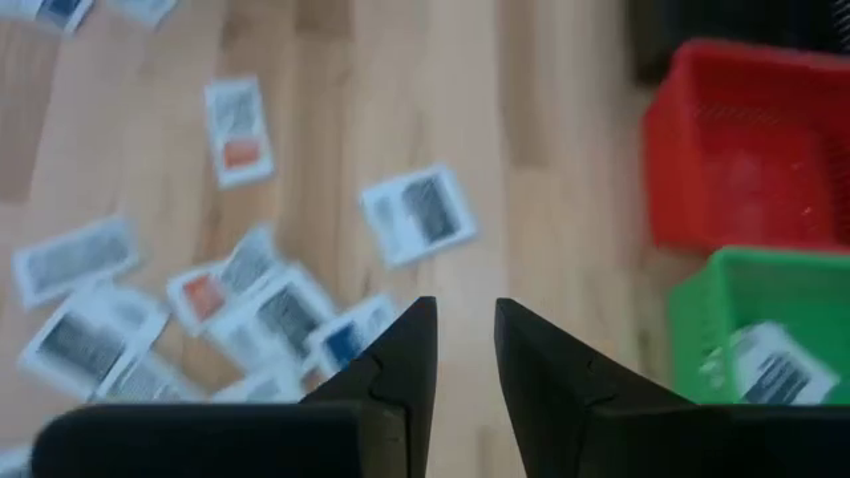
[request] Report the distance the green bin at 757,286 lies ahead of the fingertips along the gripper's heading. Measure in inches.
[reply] Approximately 4.9in.
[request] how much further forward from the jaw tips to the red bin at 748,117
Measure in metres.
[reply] Close to 0.198m.
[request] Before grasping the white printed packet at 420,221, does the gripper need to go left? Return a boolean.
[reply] True
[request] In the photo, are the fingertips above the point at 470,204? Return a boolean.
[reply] False.
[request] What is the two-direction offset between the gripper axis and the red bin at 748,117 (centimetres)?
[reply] To line the gripper up with the red bin at 748,117 in its own frame, it should move 20.2cm to the right and 3.2cm up.
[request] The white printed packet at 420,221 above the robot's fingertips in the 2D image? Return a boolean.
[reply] True.
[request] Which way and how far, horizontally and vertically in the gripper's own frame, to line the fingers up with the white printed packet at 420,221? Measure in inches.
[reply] It's 0.6in to the left and 0.9in down in the gripper's frame.
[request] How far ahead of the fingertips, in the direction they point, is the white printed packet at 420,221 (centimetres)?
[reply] 14.4cm forward.
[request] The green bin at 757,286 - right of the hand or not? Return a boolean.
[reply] True
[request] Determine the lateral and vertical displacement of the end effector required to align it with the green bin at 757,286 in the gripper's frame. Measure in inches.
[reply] The in-plane displacement from the gripper axis to the green bin at 757,286 amounts to 7.0in to the right and 2.2in down.
